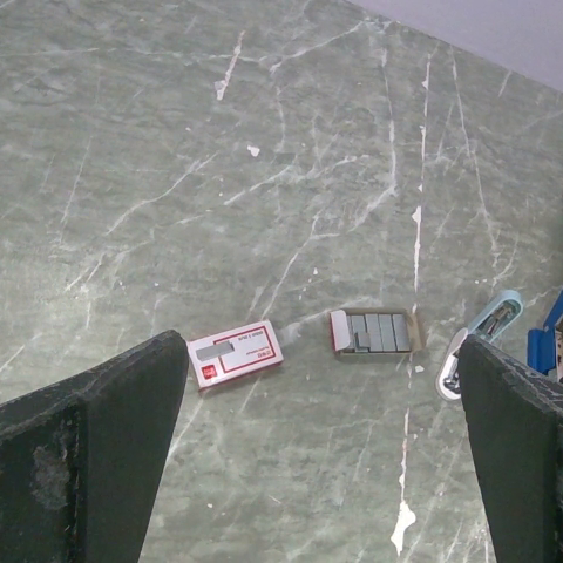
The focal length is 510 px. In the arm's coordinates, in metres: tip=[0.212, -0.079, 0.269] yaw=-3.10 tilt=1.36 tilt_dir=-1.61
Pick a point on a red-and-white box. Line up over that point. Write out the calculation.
Red-and-white box: at (233, 352)
Where the gripper would land: (203, 454)
Gap right in the picture ≈ 0.011 m
Gap up in the picture ≈ 0.075 m
Picture right, in the arm's axes = (cos(yaw), sin(yaw)) = (cos(-3.10), sin(-3.10)) = (-0.999, -0.042)
Picture up, in the arm's axes = (-sin(yaw), cos(yaw)) = (0.042, -0.999)
Move = gap right × picture right + gap up × picture up = 0.011 × (-0.999, -0.042) + 0.075 × (0.042, -0.999) = (-0.008, -0.075) m
Goal = tip + move = (0.212, -0.079) + (-0.008, -0.075) = (0.204, -0.154) m
Length of the move = √((-0.008)² + (-0.075)²) = 0.075 m
Lined up before the move (within 0.02 m)? 0.075 ≥ 0.02, so no
